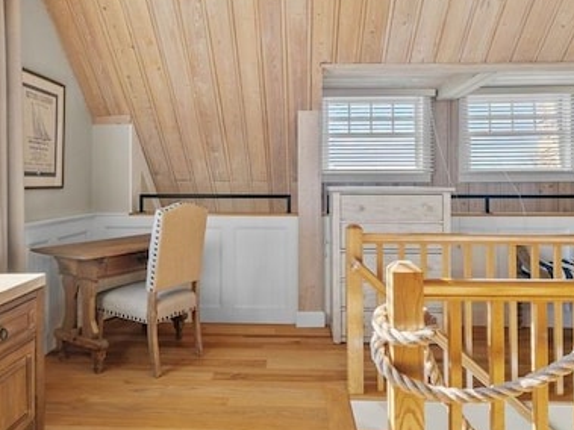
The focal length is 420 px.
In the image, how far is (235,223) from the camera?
10.8 feet

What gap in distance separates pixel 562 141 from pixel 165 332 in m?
3.97

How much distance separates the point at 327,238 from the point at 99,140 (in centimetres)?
199

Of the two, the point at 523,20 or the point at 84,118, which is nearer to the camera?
the point at 523,20

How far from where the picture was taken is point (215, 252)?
333 centimetres

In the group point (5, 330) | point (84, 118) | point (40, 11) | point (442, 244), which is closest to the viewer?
point (5, 330)

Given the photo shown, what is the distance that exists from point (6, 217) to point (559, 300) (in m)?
2.35

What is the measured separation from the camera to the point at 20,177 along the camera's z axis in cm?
217

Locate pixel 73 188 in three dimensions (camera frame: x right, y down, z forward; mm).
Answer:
(-1597, -205, 3109)

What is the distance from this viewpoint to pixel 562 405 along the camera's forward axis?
2193 mm

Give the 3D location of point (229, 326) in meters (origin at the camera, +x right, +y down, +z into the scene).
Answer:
(-0.45, 0.84, 3.28)

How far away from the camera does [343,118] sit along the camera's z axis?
4.00m

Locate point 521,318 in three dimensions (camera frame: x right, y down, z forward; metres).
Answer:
(1.75, 0.76, 3.24)

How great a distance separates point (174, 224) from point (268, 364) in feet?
3.40

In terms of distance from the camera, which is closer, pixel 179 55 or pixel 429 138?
pixel 179 55

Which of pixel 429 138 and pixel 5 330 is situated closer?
pixel 5 330

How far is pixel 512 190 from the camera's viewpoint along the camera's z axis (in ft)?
13.4

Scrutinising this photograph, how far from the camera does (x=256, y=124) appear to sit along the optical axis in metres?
3.30

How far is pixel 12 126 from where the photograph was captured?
7.00 feet

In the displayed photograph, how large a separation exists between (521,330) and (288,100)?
241 cm

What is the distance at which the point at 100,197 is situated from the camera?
3.39m

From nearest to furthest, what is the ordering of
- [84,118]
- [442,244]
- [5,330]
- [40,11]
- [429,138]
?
[5,330] → [442,244] → [40,11] → [84,118] → [429,138]

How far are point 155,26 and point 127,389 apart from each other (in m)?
2.22
